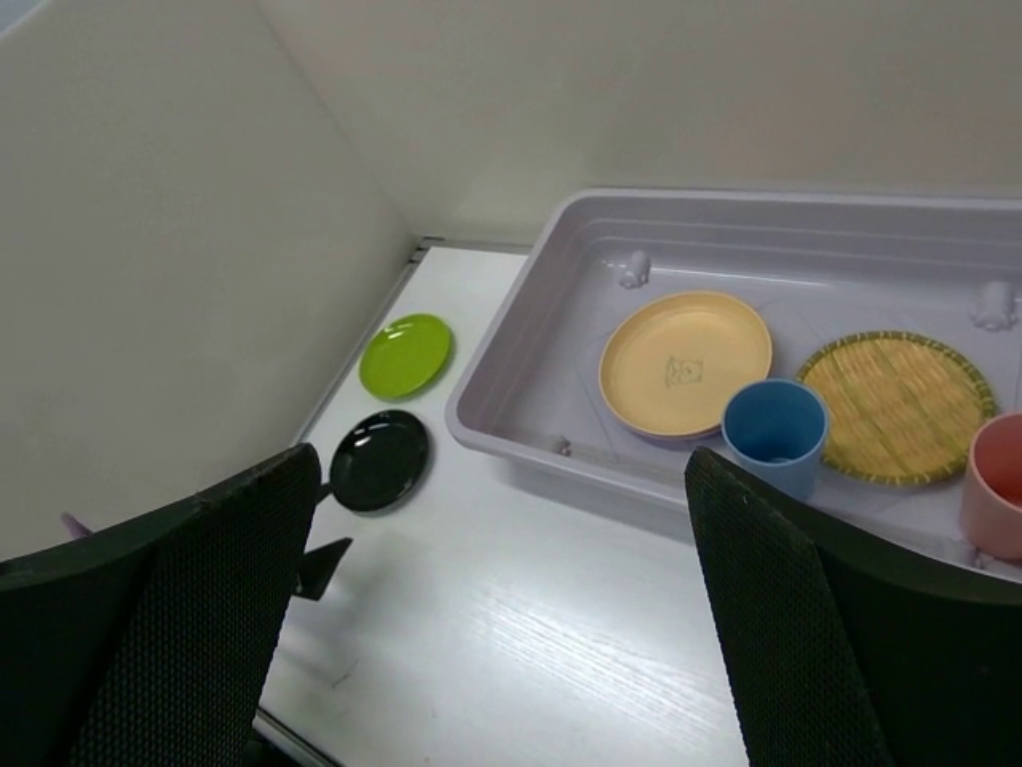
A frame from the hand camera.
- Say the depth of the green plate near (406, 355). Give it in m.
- The green plate near (406, 355) sits about 0.942 m away.
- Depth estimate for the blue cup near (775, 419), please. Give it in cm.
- The depth is 59.0 cm.
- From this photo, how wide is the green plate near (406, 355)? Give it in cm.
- Approximately 14.9 cm.
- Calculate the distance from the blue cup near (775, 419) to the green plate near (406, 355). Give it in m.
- My estimate is 0.548 m.
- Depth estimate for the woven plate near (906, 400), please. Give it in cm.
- I'd estimate 63.0 cm.
